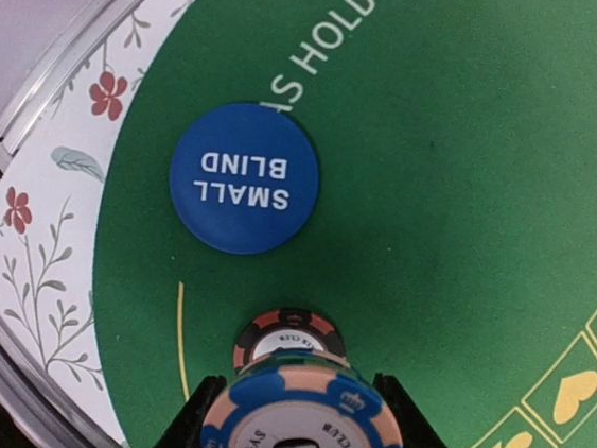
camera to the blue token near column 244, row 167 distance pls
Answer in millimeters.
113
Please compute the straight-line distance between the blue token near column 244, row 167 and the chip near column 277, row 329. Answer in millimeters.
55
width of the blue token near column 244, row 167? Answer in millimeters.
48
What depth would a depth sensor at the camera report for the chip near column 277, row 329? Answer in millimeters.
117
